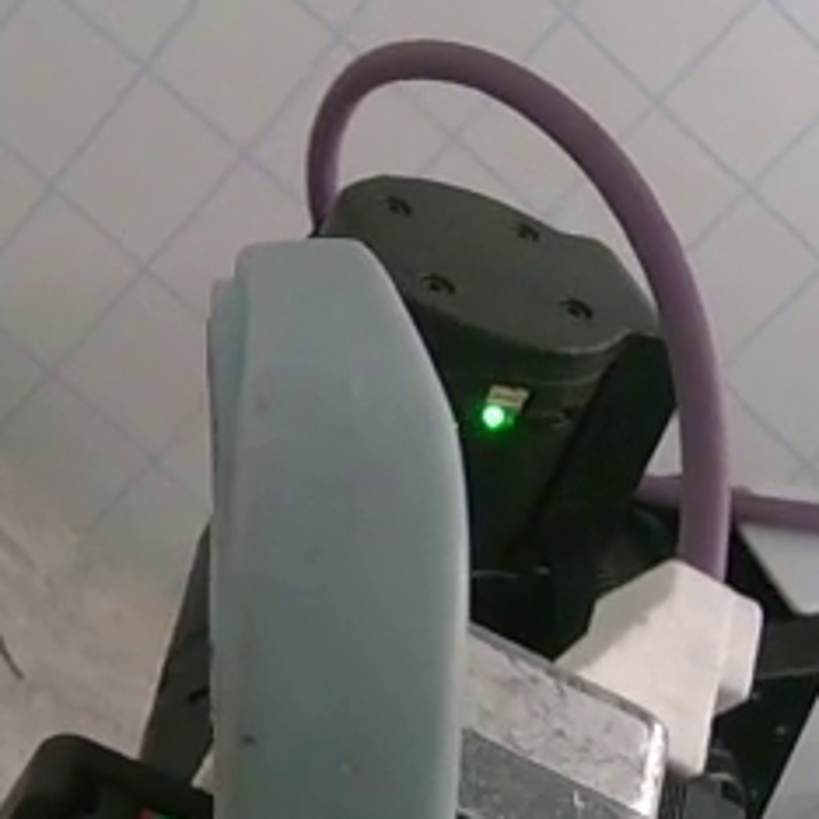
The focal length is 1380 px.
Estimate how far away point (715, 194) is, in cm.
72.4
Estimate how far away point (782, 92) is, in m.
0.702
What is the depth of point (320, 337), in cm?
7.1
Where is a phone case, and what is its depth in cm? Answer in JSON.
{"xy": [327, 670], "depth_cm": 6.4}
